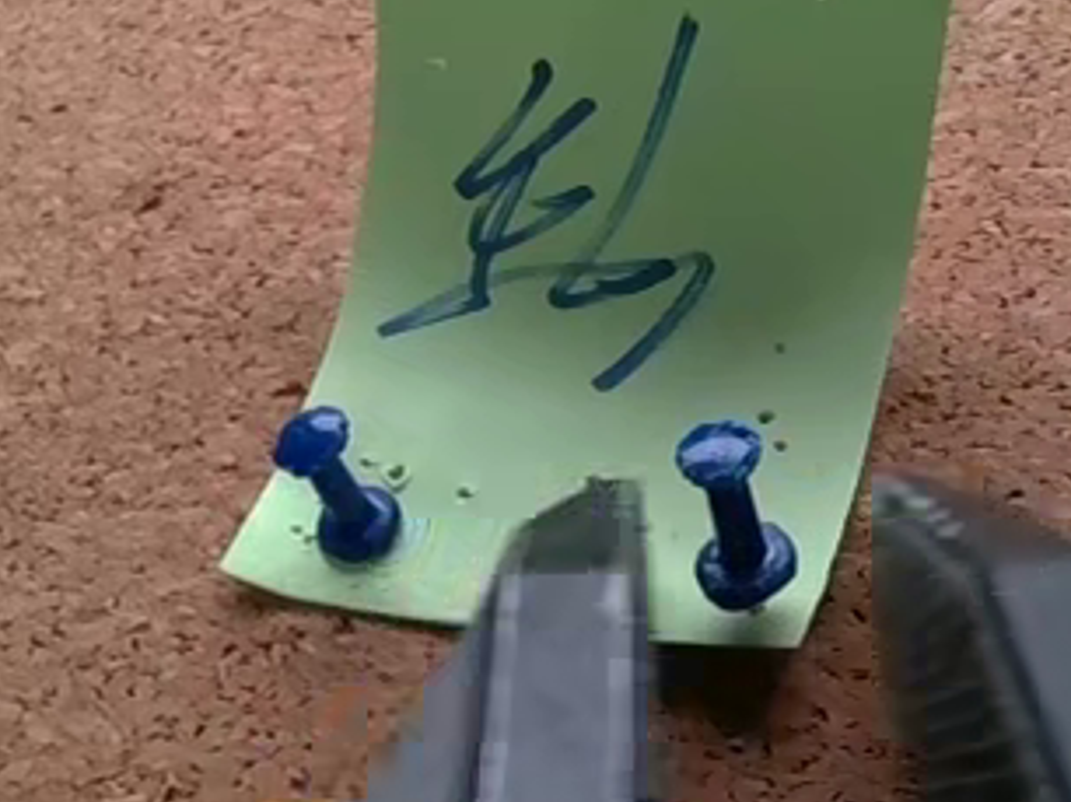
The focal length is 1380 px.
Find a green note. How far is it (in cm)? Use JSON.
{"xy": [666, 8], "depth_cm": 12.1}
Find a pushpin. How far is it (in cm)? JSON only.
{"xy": [743, 569], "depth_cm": 10.3}
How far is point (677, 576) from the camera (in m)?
0.109
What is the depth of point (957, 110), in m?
0.137
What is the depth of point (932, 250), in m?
0.127
